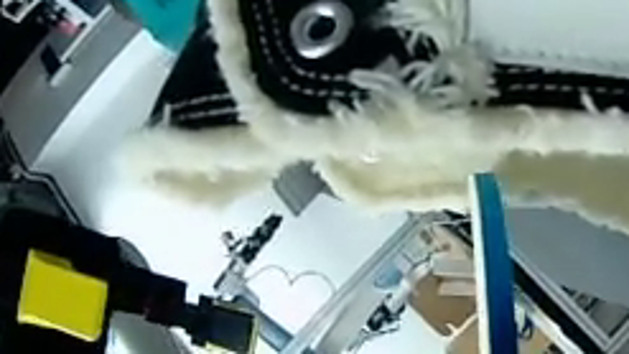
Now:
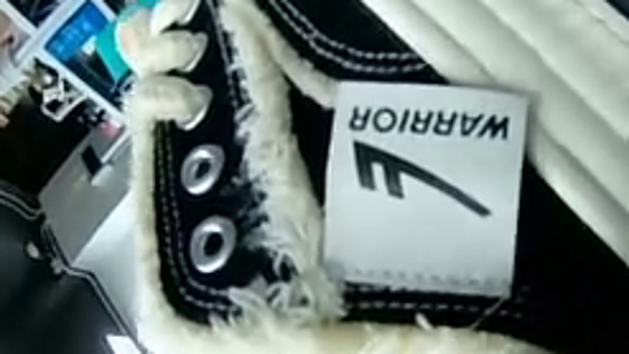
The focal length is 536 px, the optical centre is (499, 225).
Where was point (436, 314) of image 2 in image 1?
[598, 96]
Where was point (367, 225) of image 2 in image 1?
[523, 2]
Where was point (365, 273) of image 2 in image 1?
[516, 54]
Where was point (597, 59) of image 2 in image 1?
out of view
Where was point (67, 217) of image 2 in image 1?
[25, 121]
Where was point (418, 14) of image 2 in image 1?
out of view
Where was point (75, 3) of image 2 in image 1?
out of view
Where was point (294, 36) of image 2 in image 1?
out of view
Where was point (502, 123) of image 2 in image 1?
out of view
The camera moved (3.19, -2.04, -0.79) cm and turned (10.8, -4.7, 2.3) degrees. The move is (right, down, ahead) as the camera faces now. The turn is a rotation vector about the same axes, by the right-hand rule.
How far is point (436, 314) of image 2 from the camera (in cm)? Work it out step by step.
Same point in image 1: (598, 96)
Lens distortion: small
With the camera's turn undone = (598, 96) rotated by (-10.8, 4.7, -2.3) degrees = (638, 193)
Parallax in x = 638 - 436 = 202 px
Pixels from centre = 638 - 499 = 139 px
Depth = (focal length * move right - pixels from centre * move ahead) / parallax = (536 * 3.19 - 139 * (-0.79)) / 202 = (1709.84 - (-109.81)) / 202 = 1819.65 / 202 = 9.0 cm
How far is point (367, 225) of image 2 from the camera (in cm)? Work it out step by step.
Same point in image 1: (523, 2)
Lens distortion: too large to triangulate
Estimated depth: about 9.0 cm
